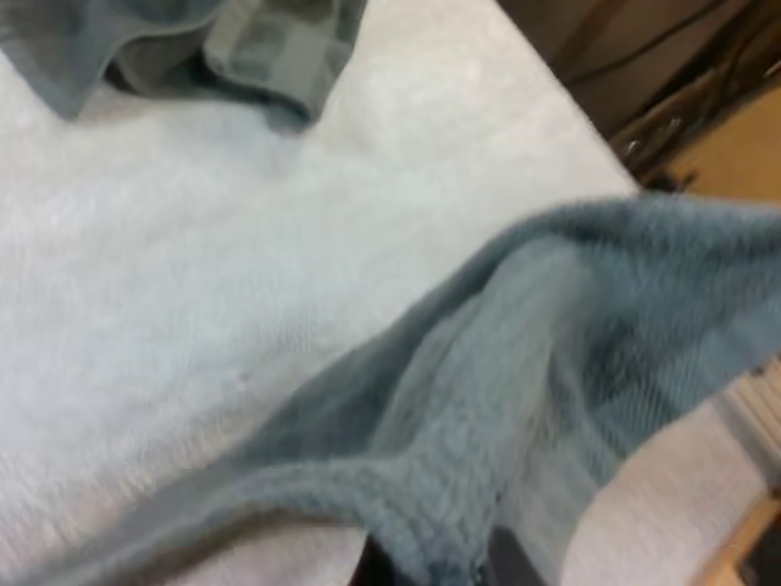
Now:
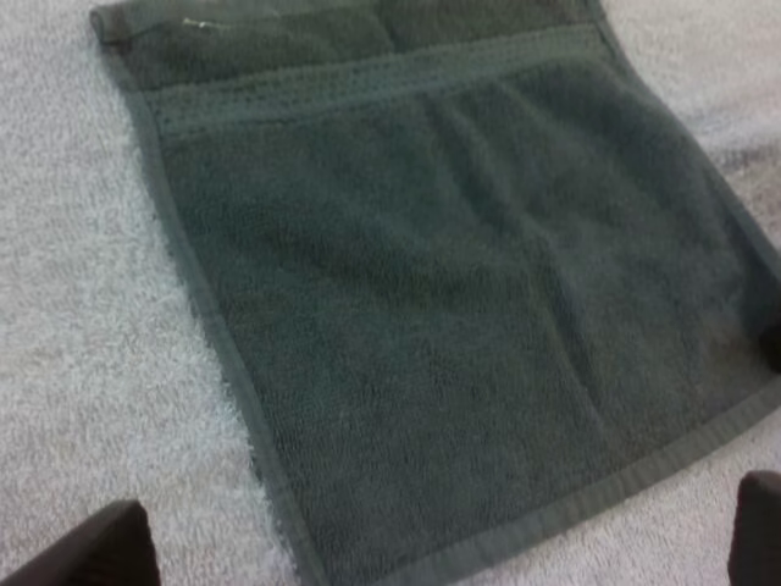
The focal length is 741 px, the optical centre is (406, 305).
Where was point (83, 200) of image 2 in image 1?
out of view
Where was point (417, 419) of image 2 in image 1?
out of view
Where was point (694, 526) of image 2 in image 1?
out of view
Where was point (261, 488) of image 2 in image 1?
out of view
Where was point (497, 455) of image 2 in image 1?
out of view
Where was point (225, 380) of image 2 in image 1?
out of view
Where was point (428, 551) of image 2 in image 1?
out of view
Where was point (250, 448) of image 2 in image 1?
out of view
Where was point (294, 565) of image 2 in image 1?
out of view
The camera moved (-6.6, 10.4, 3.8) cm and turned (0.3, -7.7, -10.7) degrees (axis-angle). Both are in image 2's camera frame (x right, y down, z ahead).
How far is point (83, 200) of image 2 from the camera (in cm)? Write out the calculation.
Match in image 1: out of view, so can't triangulate
Estimated depth ≈ 27.0 cm
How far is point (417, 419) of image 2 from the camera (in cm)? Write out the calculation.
Match in image 1: out of view, so can't triangulate
Estimated depth ≈ 29.5 cm
